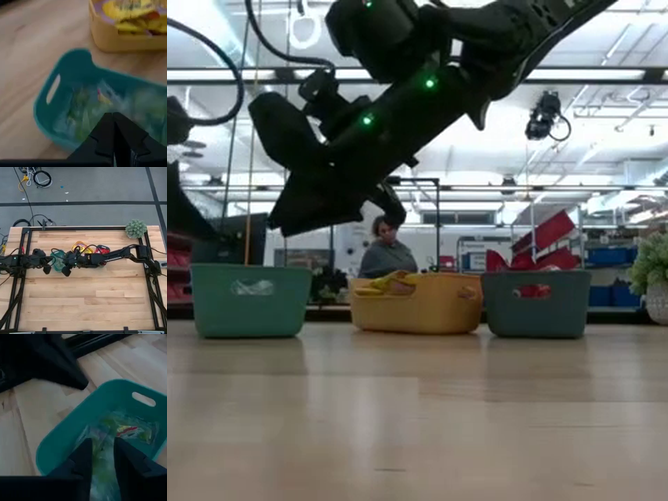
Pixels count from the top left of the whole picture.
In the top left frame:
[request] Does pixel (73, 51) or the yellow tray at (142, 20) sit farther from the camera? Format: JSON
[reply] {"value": "yellow tray at (142, 20)"}
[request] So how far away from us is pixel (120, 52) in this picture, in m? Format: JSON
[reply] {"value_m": 0.28}
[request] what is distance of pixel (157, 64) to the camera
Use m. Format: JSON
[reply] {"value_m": 0.27}
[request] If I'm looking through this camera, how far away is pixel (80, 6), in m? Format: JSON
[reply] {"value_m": 0.34}
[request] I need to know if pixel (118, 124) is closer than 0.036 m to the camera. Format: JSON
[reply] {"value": false}
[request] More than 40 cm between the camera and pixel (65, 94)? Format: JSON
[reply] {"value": false}
